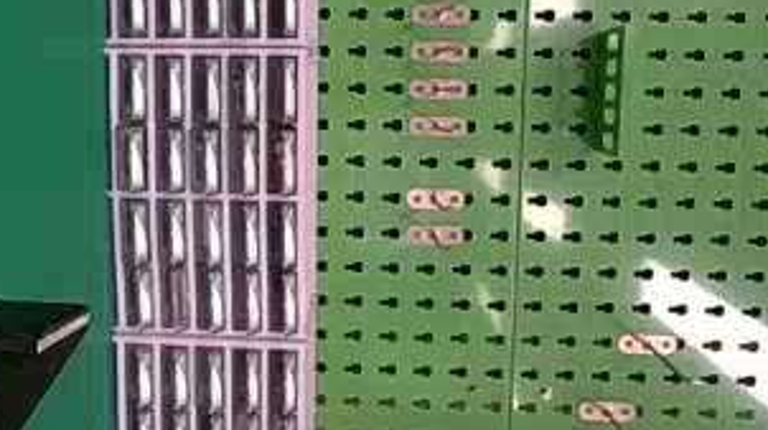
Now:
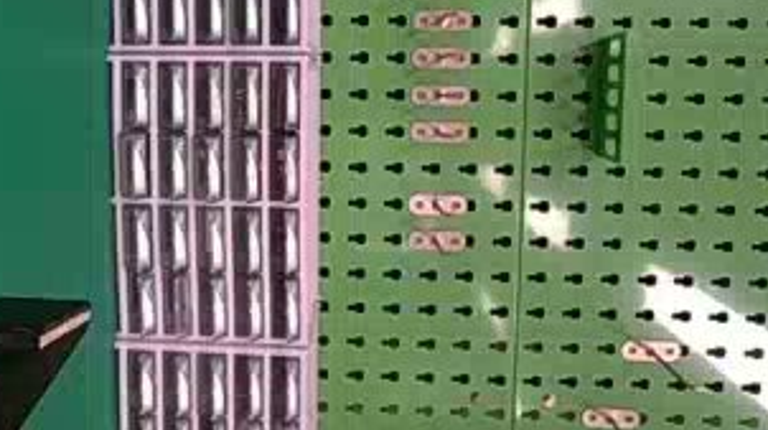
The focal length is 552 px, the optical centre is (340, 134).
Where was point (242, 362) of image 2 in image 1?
[240, 356]
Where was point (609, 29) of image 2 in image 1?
[607, 23]
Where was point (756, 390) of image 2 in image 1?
[751, 383]
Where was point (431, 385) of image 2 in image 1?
[428, 378]
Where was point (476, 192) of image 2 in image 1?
[475, 186]
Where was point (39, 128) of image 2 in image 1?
[35, 121]
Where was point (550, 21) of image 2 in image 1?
[548, 15]
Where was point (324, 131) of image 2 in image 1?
[321, 124]
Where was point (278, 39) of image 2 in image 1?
[276, 32]
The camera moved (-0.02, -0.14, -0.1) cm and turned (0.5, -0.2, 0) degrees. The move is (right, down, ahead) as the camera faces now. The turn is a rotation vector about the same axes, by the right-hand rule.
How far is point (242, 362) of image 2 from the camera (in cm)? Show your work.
In image 1: (240, 356)
Lens distortion: small
Without the rotation = (240, 356) rotated by (-0.5, 0.2, 0) degrees = (242, 361)
Disparity in y = 361 − 362 = -1 px, too small to triangulate
Estimated depth ≈ 63.4 cm
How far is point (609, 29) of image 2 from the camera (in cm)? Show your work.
In image 1: (607, 23)
Lens distortion: small
Without the rotation = (607, 23) rotated by (-0.5, 0.2, 0) degrees = (609, 28)
Disparity in y = 28 − 29 = -1 px, too small to triangulate
Estimated depth ≈ 72.5 cm
